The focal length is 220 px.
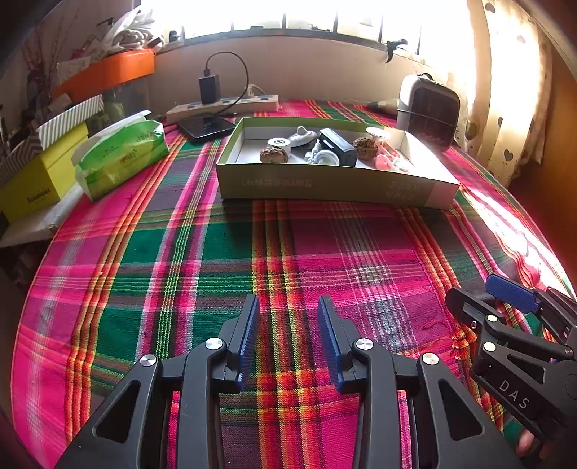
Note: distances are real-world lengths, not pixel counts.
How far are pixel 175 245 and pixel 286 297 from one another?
0.096 meters

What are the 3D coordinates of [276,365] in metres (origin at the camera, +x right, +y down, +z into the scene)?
(-0.006, 0.063, 0.105)

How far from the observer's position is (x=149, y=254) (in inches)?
5.95

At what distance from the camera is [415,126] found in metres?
0.293

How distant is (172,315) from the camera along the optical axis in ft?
0.393

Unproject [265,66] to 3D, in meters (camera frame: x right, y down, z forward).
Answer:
(-0.062, -0.480, 0.454)

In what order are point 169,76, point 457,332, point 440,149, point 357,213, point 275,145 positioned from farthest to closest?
point 169,76
point 440,149
point 275,145
point 357,213
point 457,332

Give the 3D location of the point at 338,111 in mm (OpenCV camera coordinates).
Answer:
(117, -315, 445)

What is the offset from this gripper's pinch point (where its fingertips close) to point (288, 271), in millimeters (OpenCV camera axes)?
(1, -18, 15)

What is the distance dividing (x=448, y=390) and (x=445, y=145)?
1.354ft

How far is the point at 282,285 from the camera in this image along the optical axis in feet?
0.454

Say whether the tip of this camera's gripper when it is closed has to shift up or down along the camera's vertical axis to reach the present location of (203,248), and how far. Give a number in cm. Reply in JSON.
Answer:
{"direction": "up", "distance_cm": 3.2}

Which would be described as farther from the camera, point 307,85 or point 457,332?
point 307,85

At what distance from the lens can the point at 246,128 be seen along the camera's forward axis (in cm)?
27.3

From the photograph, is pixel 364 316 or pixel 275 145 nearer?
pixel 364 316

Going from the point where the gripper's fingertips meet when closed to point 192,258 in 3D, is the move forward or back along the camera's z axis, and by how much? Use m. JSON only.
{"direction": "forward", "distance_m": 0.020}

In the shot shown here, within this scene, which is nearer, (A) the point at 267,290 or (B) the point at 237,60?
(A) the point at 267,290

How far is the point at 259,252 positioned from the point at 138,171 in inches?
8.55

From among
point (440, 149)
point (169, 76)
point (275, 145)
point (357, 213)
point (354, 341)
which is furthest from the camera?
point (169, 76)

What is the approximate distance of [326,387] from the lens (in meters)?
0.097

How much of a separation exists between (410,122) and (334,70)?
0.342 m

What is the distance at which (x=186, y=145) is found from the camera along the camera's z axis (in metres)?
0.286

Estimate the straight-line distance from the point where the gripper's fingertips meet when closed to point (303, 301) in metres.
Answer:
0.009

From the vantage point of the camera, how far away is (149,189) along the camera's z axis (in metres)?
0.211

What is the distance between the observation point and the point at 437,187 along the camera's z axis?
17.8 centimetres

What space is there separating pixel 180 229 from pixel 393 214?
0.189 meters

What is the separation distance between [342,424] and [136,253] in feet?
0.609
